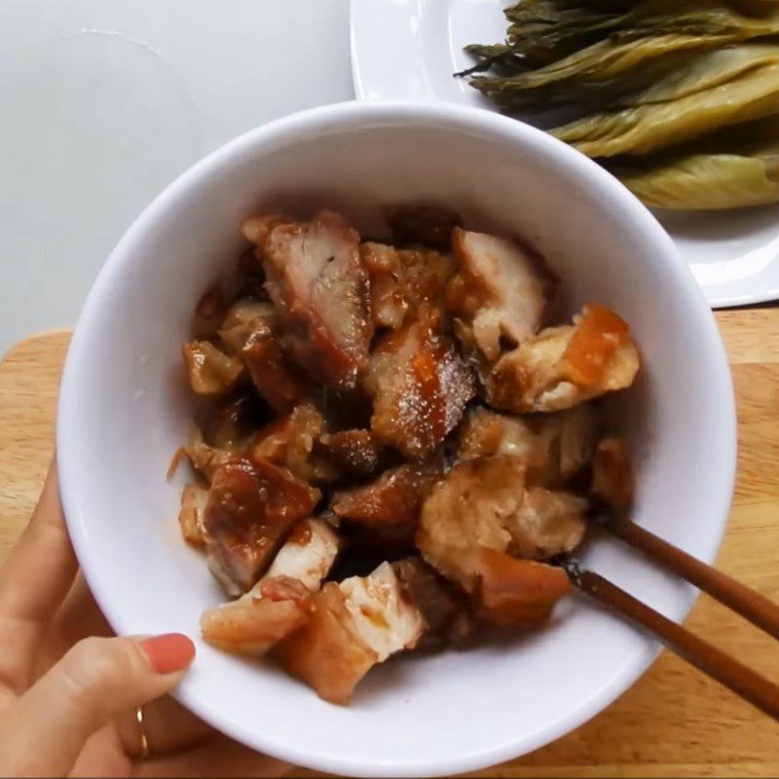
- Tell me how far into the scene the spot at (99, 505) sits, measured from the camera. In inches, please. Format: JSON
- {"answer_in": 12.9}
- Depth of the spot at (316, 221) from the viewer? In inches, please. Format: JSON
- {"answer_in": 13.6}
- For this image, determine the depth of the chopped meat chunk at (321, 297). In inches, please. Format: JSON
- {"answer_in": 13.3}
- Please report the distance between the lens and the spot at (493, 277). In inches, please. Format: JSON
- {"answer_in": 13.6}
